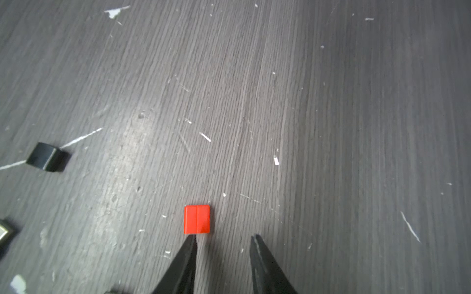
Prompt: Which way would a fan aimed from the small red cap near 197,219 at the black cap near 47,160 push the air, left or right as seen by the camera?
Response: left

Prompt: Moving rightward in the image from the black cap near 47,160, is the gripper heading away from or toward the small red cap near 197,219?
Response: toward

